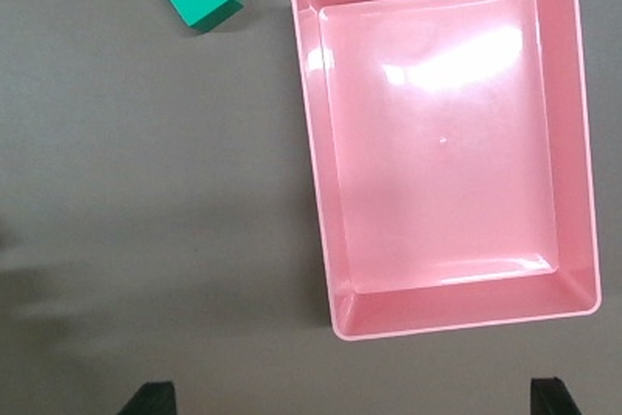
[INFO] Fingers up or down in cam image for the pink tray at (583, 137): up
[INFO] side offset from the jaws to the pink tray at (583, 137) (centimetres; count right as positive): 18.1
[INFO] remaining stroke from fingertips to the pink tray at (583, 137) (centimetres): 37.2
